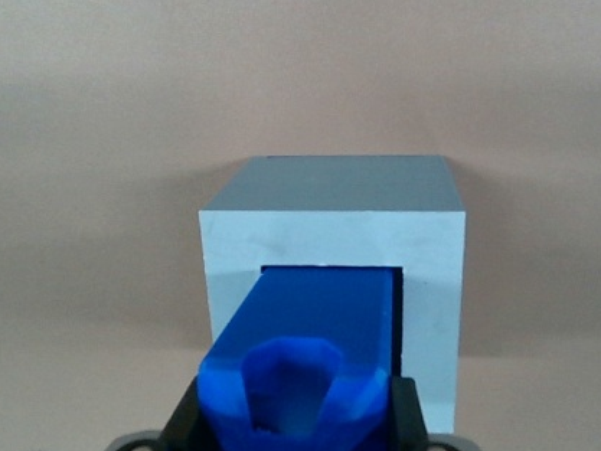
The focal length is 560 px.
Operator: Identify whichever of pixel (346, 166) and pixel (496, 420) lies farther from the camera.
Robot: I'd go with pixel (496, 420).
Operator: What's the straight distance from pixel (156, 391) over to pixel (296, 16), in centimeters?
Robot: Estimated: 21.4 centimeters.
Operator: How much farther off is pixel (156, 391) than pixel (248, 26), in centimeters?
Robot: Roughly 7.4 centimeters.
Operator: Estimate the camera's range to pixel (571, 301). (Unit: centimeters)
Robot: I'd estimate 26.9 centimeters.
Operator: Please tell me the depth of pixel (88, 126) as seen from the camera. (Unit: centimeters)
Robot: Estimated at 27.0 centimeters.
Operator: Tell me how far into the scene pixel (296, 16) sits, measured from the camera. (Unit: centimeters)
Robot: Its depth is about 24.0 centimeters.
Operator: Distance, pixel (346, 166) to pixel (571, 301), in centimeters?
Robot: About 13.5 centimeters.
